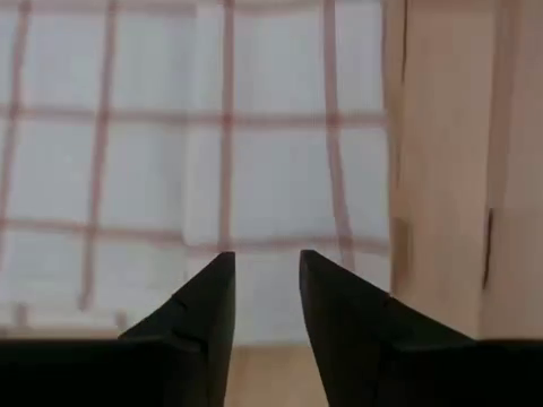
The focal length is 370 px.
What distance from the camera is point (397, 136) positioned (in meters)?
0.20

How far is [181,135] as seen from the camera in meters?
0.20

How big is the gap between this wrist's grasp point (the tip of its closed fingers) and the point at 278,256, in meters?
0.08

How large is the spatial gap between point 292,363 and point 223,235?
2.93 inches

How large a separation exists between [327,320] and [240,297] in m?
0.11

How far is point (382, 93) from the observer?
0.20 metres

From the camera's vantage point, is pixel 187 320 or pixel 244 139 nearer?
pixel 187 320

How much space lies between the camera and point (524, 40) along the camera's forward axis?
20.2 centimetres

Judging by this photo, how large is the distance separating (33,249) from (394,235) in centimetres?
19.6

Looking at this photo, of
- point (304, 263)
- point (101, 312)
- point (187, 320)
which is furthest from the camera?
point (101, 312)

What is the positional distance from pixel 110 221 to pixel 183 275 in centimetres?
5.1

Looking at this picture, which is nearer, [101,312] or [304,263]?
[304,263]

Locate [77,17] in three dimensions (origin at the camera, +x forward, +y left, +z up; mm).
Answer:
(203, 113, 108)

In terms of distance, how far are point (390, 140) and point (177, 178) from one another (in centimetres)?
11.4

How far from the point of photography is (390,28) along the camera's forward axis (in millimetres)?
202

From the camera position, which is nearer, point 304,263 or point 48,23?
point 304,263

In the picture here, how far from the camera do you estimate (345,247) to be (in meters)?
0.19

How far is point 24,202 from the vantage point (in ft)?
0.64

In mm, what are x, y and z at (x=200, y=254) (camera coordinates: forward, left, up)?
(190, 38, -27)

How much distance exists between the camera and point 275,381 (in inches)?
7.36

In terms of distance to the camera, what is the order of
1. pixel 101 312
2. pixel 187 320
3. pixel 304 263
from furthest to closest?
1. pixel 101 312
2. pixel 304 263
3. pixel 187 320

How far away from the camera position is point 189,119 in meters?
0.20

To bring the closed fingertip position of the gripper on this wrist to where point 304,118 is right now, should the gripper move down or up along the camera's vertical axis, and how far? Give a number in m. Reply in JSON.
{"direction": "up", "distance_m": 0.066}

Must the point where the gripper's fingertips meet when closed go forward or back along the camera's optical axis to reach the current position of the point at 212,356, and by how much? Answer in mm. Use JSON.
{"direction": "back", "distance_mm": 51}

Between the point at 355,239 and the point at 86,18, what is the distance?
0.643ft

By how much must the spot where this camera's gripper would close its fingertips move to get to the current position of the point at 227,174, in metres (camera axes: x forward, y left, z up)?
(0.085, 0.024, 0.036)

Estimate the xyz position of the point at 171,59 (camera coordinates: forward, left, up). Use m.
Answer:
(0.200, 0.056, 0.080)
